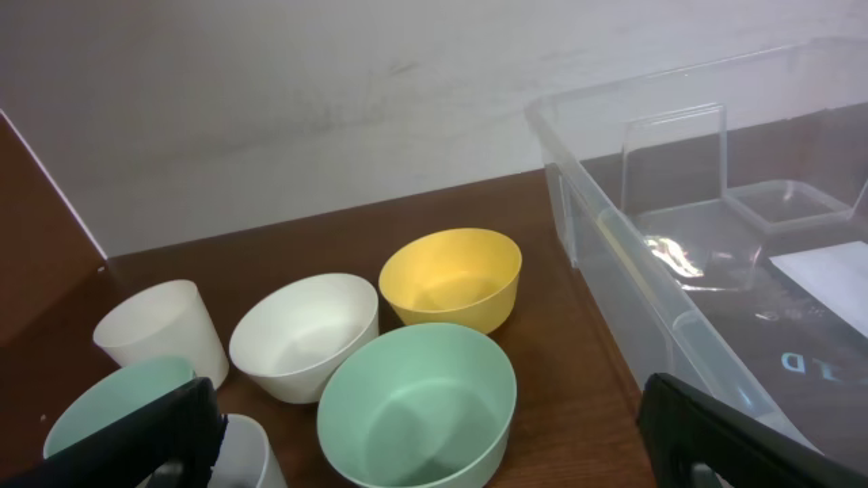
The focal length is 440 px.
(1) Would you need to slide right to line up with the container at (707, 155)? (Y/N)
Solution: Y.
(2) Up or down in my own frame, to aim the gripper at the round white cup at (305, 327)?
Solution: Down.
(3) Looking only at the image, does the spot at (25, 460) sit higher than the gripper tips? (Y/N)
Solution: N.
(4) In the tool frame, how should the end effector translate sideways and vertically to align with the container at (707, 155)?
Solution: 269 mm right and 38 mm down.
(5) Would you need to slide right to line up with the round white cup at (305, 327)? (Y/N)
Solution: N.
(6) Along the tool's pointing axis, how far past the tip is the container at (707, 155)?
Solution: 358 mm.
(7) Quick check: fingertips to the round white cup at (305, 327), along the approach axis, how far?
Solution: 249 mm.
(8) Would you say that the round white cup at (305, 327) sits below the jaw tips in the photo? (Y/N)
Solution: N.
